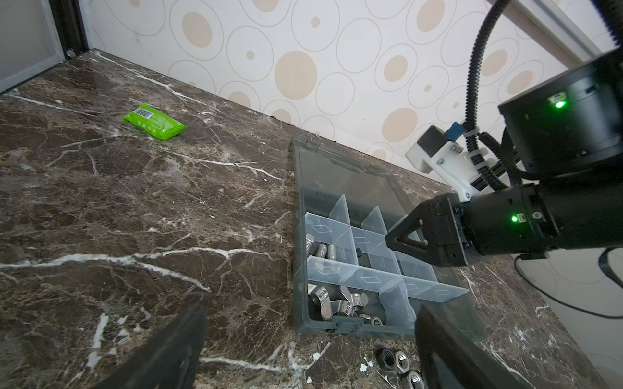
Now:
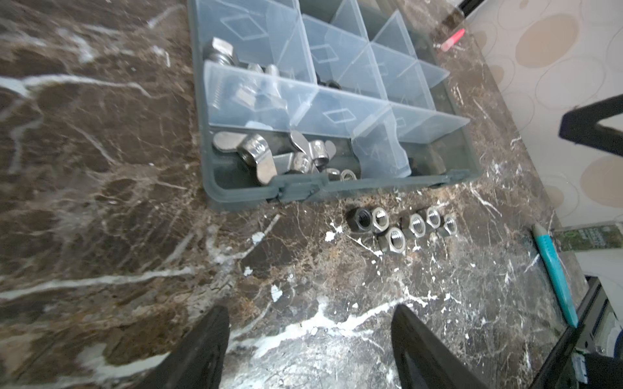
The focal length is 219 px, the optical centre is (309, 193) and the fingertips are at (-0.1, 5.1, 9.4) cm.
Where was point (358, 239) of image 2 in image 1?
[385, 376]
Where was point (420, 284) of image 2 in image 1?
out of view
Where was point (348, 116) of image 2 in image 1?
[376, 280]
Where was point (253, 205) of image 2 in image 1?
[316, 332]
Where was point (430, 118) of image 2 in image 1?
[435, 285]
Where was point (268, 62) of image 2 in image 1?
[329, 243]
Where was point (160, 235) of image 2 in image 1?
[267, 341]
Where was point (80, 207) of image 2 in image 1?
[237, 317]
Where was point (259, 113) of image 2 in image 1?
[324, 274]
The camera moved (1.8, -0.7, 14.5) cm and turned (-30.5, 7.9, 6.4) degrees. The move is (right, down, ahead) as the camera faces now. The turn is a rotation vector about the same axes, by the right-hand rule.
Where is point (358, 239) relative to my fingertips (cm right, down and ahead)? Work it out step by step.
In image 1: (385, 376)
Lens distortion: small, but non-square pixels can throw off triangulation
Depth ≈ 20.6 cm
Right of the camera ≈ 4.6 cm
Down from the camera ≈ 4.0 cm
Offset = (right, down, depth) − fingertips = (4.6, 4.0, 20.6) − (-0.1, 5.1, 9.4) = (4.7, -1.1, 11.2) cm
Is that point where the fingertips would close? no
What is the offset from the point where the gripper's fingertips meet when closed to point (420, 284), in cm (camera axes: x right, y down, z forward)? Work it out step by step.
In image 1: out of view, so can't triangulate
Depth ≈ 22.7 cm
Right of the camera ≈ 11.5 cm
Down from the camera ≈ 8.8 cm
Offset = (right, down, depth) − fingertips = (11.5, 8.8, 22.7) − (-0.1, 5.1, 9.4) = (11.6, 3.7, 13.3) cm
Is that point where the fingertips would close? no
